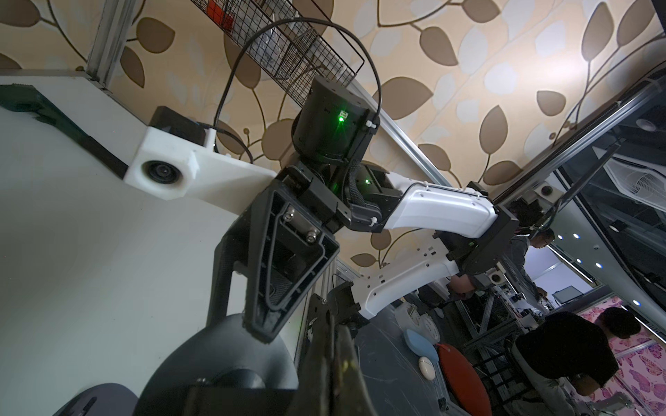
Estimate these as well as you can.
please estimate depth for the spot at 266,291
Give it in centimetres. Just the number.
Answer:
12.5
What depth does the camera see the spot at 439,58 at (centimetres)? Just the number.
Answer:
55.5
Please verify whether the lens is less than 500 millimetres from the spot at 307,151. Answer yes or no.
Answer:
yes
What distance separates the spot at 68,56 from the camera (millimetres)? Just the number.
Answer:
529
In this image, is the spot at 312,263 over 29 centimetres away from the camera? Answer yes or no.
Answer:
no
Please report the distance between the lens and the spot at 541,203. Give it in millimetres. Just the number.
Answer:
637
